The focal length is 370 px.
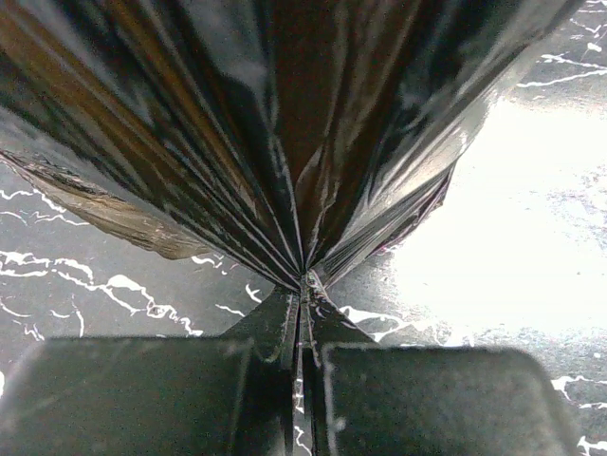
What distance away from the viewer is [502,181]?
24.4 cm

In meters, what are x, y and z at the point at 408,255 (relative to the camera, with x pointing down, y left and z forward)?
(0.016, -0.069, 0.245)

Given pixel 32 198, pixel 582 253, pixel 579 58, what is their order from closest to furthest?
pixel 582 253 → pixel 579 58 → pixel 32 198

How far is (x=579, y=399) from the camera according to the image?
214mm

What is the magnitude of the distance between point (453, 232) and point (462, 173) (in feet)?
0.135

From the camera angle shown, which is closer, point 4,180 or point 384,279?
point 384,279

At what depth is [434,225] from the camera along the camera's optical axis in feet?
0.807

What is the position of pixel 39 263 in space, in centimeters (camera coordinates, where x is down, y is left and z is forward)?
(2.5, 21.1, 29.0)

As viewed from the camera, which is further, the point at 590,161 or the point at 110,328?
the point at 110,328

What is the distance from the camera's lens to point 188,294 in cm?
26.5

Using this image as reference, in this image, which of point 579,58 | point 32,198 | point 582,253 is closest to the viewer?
point 582,253

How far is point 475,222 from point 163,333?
229 millimetres

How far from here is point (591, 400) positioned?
213 millimetres

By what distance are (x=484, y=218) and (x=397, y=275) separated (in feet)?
0.223

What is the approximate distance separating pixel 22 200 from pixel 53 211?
33 millimetres

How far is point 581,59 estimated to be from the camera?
25.1cm

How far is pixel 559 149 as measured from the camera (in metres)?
0.242

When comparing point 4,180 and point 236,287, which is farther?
point 4,180

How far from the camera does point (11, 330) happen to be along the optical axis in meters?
0.283

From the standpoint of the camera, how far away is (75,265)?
285mm

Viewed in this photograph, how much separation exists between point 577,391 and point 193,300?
0.814 feet

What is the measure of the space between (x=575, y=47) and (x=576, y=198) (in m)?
0.108

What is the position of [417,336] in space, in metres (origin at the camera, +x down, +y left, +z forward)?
(0.067, -0.072, 0.235)
